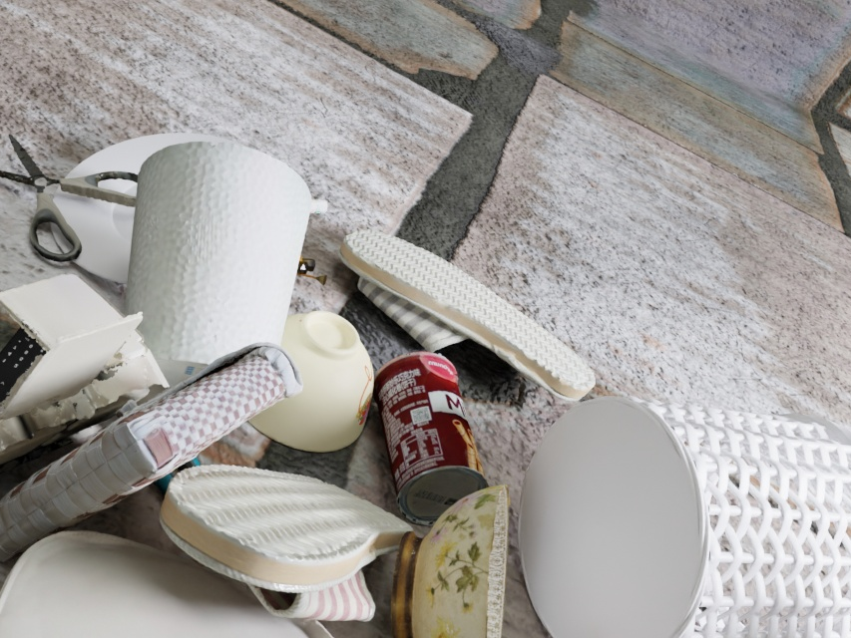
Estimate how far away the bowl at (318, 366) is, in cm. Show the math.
Edge pixels: (342, 316), (295, 449)
True size ≈ 11.1 cm
Apparent size = √((342 − 295)² + (449 − 316)²) = 141 px
Focal length ≈ 920 px
Depth = focal length × true size ÷ apparent size = 920 × 11.1 ÷ 141 = 72.4 cm
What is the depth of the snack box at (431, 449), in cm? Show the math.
Edge pixels: (397, 357), (440, 516)
True size ≈ 12.8 cm
Apparent size = √((440 − 397)² + (516 − 357)²) = 165 px
Depth = focal length × true size ÷ apparent size = 920 × 12.8 ÷ 165 = 71.4 cm
